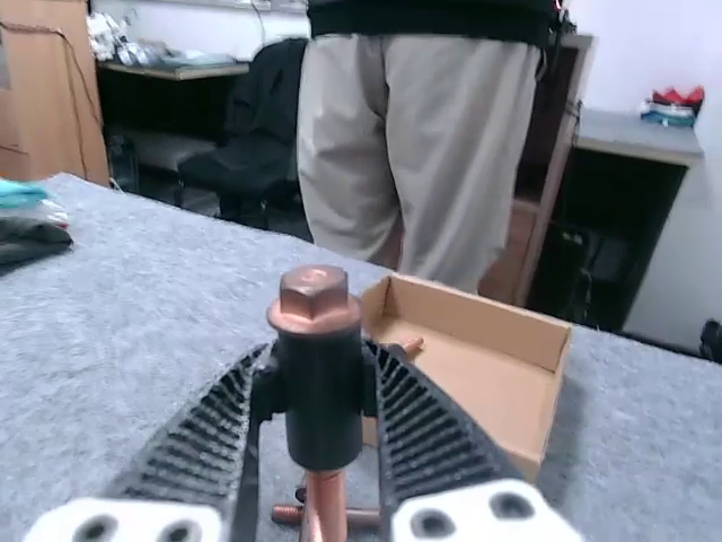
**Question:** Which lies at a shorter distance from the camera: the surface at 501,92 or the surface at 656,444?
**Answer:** The surface at 656,444.

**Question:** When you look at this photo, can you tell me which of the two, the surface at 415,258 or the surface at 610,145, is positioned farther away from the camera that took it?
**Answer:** The surface at 610,145.

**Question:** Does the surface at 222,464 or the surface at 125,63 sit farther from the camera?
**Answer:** The surface at 125,63.

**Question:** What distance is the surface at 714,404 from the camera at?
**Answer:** Approx. 352 mm.

